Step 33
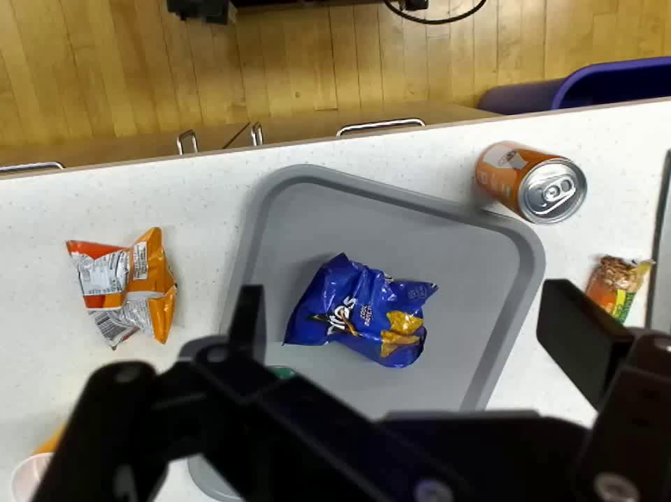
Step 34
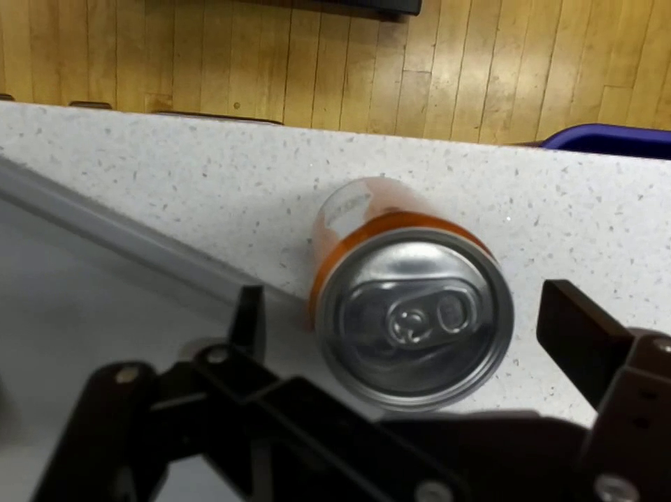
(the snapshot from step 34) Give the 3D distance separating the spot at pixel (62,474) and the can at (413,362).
3.7 inches
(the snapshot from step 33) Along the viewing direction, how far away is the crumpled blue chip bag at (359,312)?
19.8 inches
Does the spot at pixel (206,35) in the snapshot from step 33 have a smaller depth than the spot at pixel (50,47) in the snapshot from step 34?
no
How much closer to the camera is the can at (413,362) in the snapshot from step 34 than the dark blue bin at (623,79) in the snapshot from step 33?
34.9 inches
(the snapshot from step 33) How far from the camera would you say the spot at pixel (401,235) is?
20.6 inches
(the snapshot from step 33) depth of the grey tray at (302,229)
20.2 inches
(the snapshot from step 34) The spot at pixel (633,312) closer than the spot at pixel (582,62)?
yes
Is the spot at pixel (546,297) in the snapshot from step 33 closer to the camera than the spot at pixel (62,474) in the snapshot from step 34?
no
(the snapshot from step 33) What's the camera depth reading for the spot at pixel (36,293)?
20.3 inches
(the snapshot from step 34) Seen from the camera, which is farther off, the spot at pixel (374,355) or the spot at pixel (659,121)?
the spot at pixel (659,121)
